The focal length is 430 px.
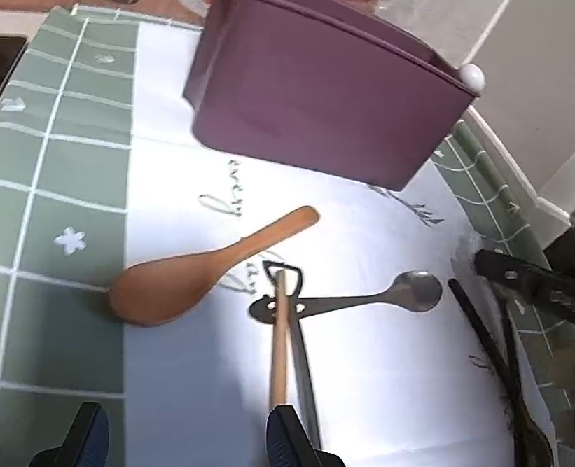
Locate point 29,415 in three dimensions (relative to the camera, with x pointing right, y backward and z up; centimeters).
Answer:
(-8.8, -11.9, -6.2)

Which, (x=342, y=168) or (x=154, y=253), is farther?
(x=342, y=168)

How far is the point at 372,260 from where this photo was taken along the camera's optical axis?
269 mm

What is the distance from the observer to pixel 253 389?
0.172 meters

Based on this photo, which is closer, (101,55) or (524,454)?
(524,454)

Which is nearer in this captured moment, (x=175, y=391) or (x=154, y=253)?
(x=175, y=391)

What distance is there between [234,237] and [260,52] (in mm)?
103

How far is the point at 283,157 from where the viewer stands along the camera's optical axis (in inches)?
11.24

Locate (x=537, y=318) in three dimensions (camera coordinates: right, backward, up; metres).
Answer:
(0.233, -0.342, -0.065)

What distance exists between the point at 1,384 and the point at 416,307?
0.230 m

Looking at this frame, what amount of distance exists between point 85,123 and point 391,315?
0.211 meters

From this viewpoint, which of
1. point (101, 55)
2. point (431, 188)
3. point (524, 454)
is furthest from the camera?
point (431, 188)

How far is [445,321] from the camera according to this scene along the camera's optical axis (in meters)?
0.267

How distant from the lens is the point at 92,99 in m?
0.249

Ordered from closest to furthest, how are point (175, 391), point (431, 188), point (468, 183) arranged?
point (175, 391) < point (431, 188) < point (468, 183)

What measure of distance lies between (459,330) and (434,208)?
122 millimetres

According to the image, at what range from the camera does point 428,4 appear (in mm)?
419

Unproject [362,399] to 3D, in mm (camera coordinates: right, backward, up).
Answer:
(39, -196, -78)

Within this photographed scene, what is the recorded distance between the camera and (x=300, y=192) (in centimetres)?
27.9

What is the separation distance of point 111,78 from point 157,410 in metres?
0.234

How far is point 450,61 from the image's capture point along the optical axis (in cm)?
48.3

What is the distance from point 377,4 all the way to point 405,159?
0.213m

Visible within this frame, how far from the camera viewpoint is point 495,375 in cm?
26.1
